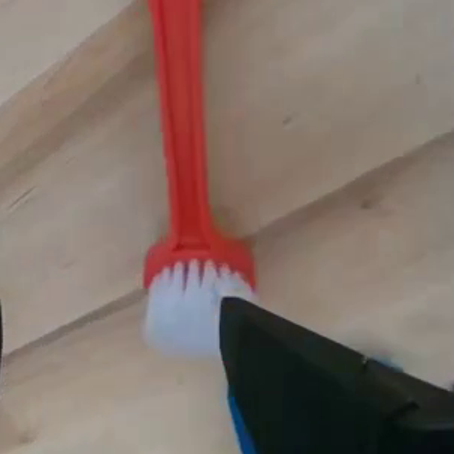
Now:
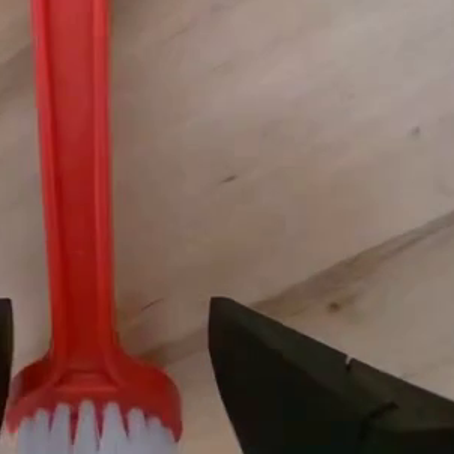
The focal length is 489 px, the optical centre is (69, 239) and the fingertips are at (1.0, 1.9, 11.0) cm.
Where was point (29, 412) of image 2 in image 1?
[158, 270]
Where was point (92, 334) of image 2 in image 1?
[194, 217]
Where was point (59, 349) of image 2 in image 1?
[175, 230]
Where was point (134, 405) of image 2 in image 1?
[224, 261]
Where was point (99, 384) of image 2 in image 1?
[202, 249]
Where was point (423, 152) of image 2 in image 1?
[423, 92]
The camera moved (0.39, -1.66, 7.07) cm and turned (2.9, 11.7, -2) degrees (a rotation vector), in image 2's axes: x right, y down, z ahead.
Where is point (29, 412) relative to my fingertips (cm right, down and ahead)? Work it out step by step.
Match in image 1: (158, 270)
Lens distortion: small
With the camera's turn undone = (158, 270) rotated by (-2.9, -11.7, 2) degrees = (56, 296)
Shift in y = 296 - 412 = -116 px
Pixels from centre = 296 - 239 = 57 px
Depth = (focal length * move down - pixels from centre * move ahead) / shift = (489 * (-1.66) - 57 * 7.07) / (-116) = (-811.74 - 402.99) / (-116) = -1214.73 / (-116) = 10.5 cm
Right of the camera = (x - centre x) * depth / focal length = (29 - 69) * 10.5 / 489 = -0.9 cm
Down from the camera = (y - centre y) * depth / focal length = (412 - 239) * 10.5 / 489 = 3.7 cm
From the fingertips = (right, down, depth) - fingertips = (-0.9, 3.7, 10.5) - (1.0, 1.9, 11.0) = (-1.9, 1.8, -0.5) cm
Between the fingers? maybe
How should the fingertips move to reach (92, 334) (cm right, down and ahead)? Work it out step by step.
Match in image 1: (194, 217)
Lens distortion: small
With the camera's turn undone = (194, 217) rotated by (-2.9, -11.7, 2) degrees = (92, 245)
Shift in y = 245 - 334 = -89 px
Pixels from centre = 245 - 239 = 6 px
Depth = (focal length * move down - pixels from centre * move ahead) / shift = (489 * (-1.66) - 6 * 7.07) / (-89) = (-811.74 - 42.42) / (-89) = -854.16 / (-89) = 9.6 cm
Right of the camera = (x - centre x) * depth / focal length = (92 - 69) * 9.6 / 489 = 0.5 cm
Down from the camera = (y - centre y) * depth / focal length = (334 - 239) * 9.6 / 489 = 1.9 cm
From the fingertips = (right, down, depth) - fingertips = (0.5, 1.9, 9.6) - (1.0, 1.9, 11.0) = (-0.5, 0.0, -1.4) cm
Between the fingers? yes
